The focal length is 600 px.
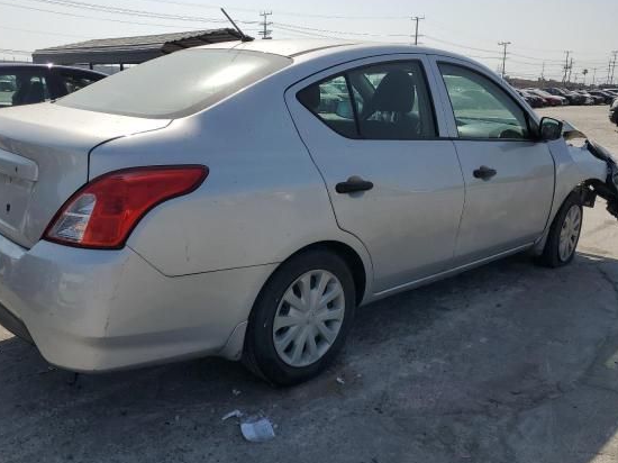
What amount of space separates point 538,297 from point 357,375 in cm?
185

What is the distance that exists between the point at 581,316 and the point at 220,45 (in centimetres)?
287

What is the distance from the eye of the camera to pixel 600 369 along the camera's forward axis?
10.8 ft

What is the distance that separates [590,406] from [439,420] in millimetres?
773

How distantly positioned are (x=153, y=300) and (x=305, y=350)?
93 cm

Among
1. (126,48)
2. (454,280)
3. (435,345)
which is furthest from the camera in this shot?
(126,48)

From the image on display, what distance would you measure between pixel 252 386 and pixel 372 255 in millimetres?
880

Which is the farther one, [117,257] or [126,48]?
[126,48]

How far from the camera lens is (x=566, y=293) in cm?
438

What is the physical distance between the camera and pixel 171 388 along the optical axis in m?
2.89

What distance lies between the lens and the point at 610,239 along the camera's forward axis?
19.2 feet

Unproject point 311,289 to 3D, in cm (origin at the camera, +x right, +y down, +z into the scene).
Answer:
(1, 27, 285)

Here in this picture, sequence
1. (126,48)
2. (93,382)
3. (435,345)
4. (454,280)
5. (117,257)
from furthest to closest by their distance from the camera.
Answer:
(126,48) > (454,280) > (435,345) > (93,382) > (117,257)

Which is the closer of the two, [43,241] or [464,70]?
[43,241]

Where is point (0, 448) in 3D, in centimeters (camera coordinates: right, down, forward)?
(-123, 87, 237)

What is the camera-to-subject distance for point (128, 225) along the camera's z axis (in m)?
2.14

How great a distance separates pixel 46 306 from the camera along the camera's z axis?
2.17m

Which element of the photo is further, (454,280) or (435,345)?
(454,280)

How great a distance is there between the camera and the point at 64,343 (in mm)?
2198

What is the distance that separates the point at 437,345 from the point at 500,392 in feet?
1.76

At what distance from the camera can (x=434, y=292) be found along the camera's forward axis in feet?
13.9

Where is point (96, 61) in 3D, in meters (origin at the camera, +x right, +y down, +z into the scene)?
(-8.36, -6.69, 23.12)

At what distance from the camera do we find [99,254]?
83.4 inches
